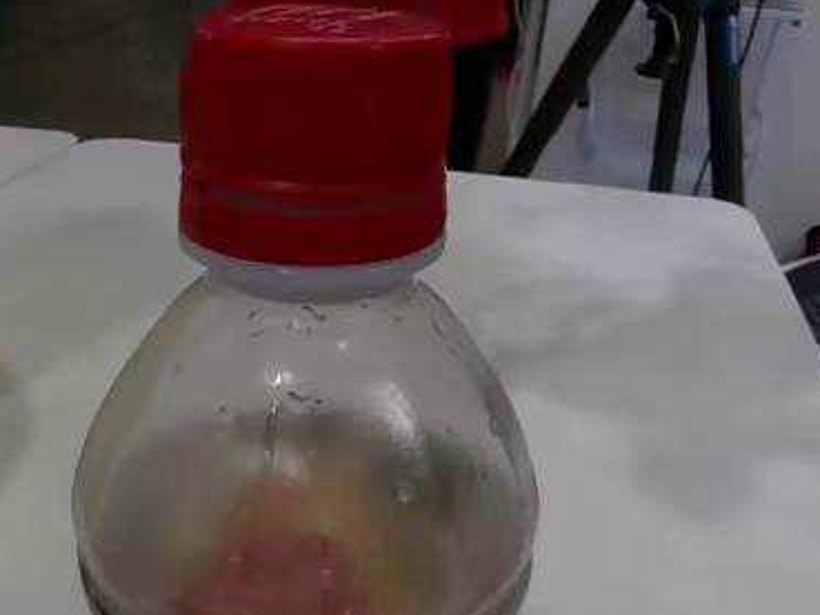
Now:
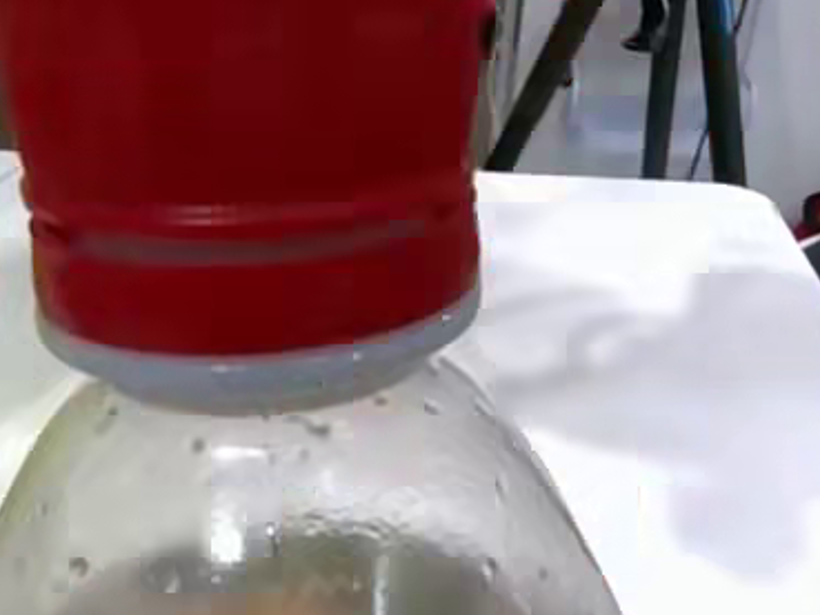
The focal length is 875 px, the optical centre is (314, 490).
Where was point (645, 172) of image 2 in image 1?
[650, 188]
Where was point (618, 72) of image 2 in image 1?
[632, 95]
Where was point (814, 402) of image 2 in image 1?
[769, 383]
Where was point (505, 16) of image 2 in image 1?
[527, 36]
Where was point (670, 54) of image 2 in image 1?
[678, 82]
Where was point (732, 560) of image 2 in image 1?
[684, 497]
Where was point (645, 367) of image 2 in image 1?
[627, 346]
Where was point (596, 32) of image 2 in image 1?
[612, 56]
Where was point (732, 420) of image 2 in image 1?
[697, 392]
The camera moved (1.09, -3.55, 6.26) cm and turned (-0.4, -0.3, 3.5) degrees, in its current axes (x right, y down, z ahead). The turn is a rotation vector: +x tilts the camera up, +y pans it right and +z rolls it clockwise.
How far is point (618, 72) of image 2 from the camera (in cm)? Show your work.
In image 1: (632, 95)
Lens distortion: small
Without the rotation = (632, 95) rotated by (0.4, 0.3, -3.5) degrees = (613, 68)
Parallax in x = 613 - 618 = -5 px, too small to triangulate
Estimated depth ~ 209.5 cm
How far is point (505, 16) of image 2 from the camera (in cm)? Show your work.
In image 1: (527, 36)
Lens distortion: small
Without the rotation = (527, 36) rotated by (0.4, 0.3, -3.5) degrees = (504, 15)
Parallax in x = 504 - 505 = -1 px, too small to triangulate
Estimated depth ~ 248.4 cm
